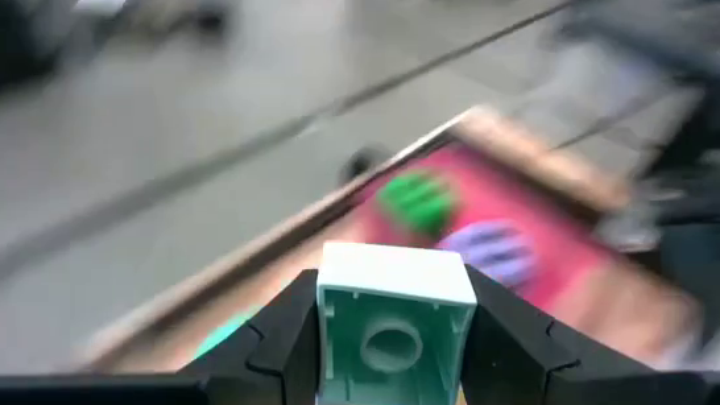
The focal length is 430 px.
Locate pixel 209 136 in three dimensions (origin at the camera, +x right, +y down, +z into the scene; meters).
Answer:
(-0.765, -0.334, 2.147)

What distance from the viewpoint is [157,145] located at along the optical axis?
204.4cm

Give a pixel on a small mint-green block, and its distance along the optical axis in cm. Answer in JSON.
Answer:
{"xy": [390, 327], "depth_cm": 8.3}

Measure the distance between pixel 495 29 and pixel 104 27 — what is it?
2899 mm

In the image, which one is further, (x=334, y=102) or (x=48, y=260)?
(x=334, y=102)

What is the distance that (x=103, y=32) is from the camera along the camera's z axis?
96.68 inches

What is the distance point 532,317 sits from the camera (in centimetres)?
7.7

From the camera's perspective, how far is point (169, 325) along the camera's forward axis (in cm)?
44.3

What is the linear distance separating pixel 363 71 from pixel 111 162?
5.349 ft

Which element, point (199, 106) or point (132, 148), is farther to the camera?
point (199, 106)

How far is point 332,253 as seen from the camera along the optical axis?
9.0cm

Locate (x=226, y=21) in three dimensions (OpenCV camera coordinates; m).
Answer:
(-0.984, -1.328, 3.121)

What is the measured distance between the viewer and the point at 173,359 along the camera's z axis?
42.6 cm

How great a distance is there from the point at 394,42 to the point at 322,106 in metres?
1.10

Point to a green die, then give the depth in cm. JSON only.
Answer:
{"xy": [417, 199], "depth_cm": 52.7}

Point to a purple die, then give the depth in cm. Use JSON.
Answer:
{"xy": [489, 248], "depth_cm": 48.0}

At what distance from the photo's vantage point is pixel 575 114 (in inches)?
107.37

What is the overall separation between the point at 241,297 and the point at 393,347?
43.1 cm

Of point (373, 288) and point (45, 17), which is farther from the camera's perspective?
point (45, 17)

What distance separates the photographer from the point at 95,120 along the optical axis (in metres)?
2.12
